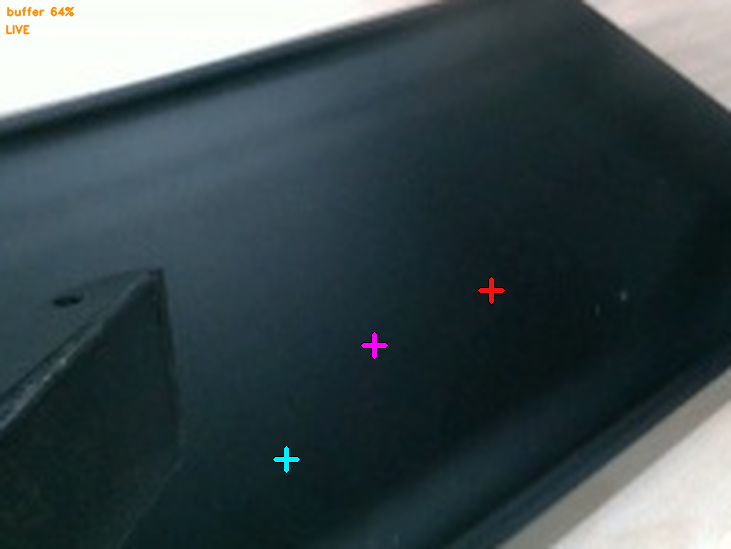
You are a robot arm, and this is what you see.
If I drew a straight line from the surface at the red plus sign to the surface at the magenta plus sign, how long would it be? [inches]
1.6 in.
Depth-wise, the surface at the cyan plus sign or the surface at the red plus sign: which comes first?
The surface at the cyan plus sign.
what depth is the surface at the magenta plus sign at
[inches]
8.7 in.
